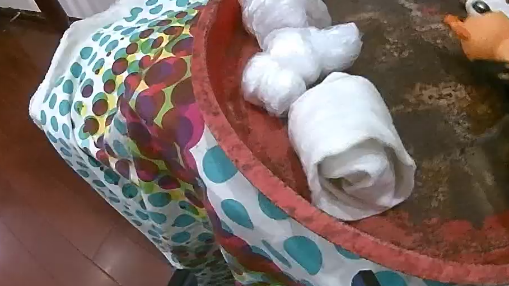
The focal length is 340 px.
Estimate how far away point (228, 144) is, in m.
0.160
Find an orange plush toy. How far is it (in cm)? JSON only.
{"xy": [489, 36], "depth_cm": 17.8}
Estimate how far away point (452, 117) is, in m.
0.204
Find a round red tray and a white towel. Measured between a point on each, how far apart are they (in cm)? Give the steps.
Round red tray: pixel (504, 205), depth ≈ 17.4 cm
White towel: pixel (355, 159), depth ≈ 13.9 cm
Offset across the image ≈ 10.8 cm
Depth offset = 17.4 − 13.9 = 3.5 cm
Straight-line distance = √(offset across the image² + depth offset²) = √(10.8² + 3.5²) = 11.4 cm
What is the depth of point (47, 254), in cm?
80.8
